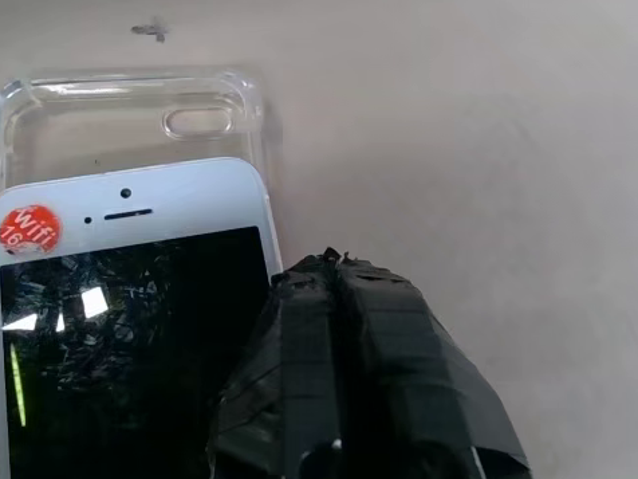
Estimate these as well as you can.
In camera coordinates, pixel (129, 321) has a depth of 9.9 centimeters.
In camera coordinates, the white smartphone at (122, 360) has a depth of 9.4 centimeters.
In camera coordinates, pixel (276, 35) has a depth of 13.3 centimeters.
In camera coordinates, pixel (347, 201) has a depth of 12.3 centimeters.
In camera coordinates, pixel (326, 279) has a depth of 9.0 centimeters.
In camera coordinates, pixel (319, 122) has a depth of 12.8 centimeters.
